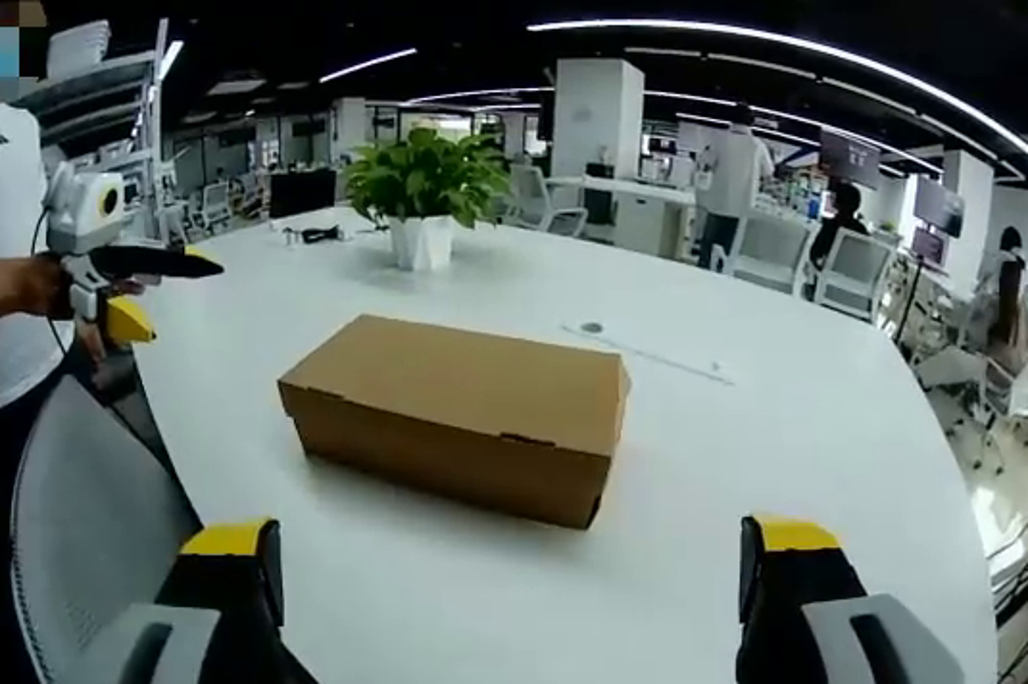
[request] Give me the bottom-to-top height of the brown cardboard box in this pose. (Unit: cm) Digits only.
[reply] 9.5
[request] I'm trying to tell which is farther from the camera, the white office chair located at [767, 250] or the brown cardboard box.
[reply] white office chair
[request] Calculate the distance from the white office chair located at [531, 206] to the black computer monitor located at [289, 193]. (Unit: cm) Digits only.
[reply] 197.0
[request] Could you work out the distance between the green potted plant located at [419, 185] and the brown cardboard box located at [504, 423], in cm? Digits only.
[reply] 60.8
